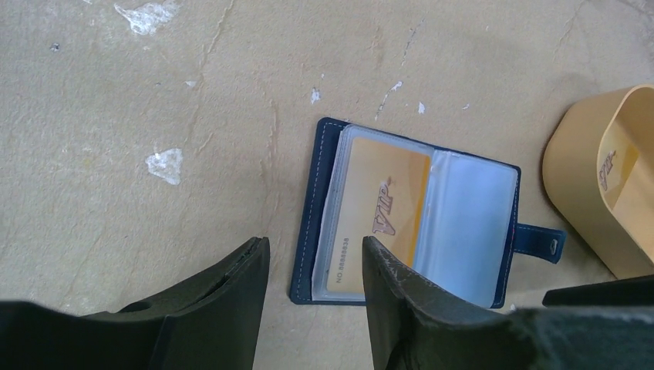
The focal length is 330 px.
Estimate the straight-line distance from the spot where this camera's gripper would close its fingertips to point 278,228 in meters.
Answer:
0.04

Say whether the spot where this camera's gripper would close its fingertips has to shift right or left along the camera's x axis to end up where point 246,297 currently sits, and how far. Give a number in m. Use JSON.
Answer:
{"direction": "left", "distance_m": 0.020}

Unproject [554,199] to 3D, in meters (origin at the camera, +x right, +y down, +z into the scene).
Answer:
(0.166, 0.008, 0.244)

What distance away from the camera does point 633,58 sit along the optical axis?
29.1 centimetres

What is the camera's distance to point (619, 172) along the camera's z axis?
0.882ft

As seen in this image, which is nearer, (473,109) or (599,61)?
(473,109)

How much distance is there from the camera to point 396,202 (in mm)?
192

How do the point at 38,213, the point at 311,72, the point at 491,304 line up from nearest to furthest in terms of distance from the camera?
1. the point at 38,213
2. the point at 311,72
3. the point at 491,304

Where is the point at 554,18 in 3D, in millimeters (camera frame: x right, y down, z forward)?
(171, -131, 253)

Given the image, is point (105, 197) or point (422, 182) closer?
point (105, 197)

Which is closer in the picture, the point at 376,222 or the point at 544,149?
the point at 376,222

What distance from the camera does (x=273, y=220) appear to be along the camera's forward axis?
0.584 feet

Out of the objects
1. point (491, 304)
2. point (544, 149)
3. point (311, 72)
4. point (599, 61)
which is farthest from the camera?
point (599, 61)

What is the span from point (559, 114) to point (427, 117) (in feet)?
0.41

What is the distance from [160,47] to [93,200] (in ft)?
0.25

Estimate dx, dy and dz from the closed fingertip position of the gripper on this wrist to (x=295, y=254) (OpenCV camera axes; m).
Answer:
(-0.012, 0.012, 0.034)

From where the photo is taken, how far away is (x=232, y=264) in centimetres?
10.4

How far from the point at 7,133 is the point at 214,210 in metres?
0.09

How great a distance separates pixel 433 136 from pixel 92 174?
0.19 meters

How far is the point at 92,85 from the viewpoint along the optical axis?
0.480 ft

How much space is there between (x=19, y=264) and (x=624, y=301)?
1.037ft

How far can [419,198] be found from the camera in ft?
0.65

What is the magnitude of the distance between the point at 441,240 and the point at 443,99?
0.300 feet

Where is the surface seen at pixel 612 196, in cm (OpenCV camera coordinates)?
(22.9, 0.7, 26.7)

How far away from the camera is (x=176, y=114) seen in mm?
159

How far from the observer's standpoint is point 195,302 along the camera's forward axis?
7.4cm

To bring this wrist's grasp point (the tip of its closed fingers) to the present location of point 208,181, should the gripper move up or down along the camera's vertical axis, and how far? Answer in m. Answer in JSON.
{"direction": "up", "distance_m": 0.028}
